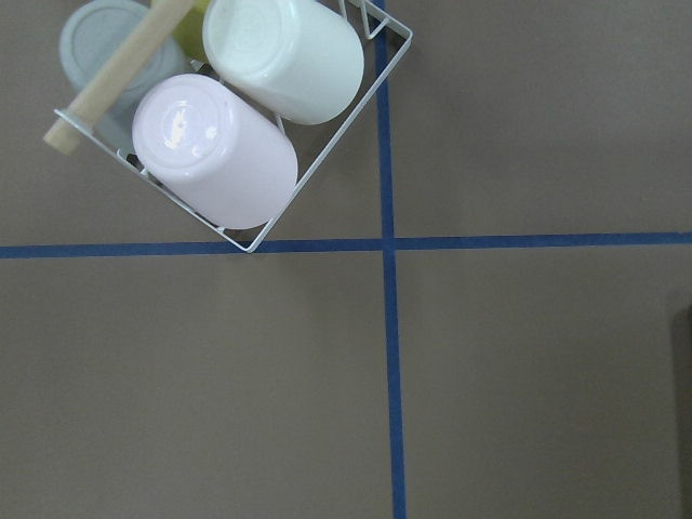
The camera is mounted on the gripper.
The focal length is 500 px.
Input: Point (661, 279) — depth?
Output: It's roughly 39.7 centimetres from the lens.
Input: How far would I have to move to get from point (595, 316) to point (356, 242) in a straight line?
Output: That's roughly 19.6 centimetres.
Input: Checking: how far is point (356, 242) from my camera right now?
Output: It's 40.3 centimetres away.
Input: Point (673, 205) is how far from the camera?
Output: I'd estimate 40.4 centimetres.
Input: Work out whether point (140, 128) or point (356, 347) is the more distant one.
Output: I'd go with point (356, 347).
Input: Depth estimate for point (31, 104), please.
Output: Roughly 41.8 centimetres from the viewpoint.
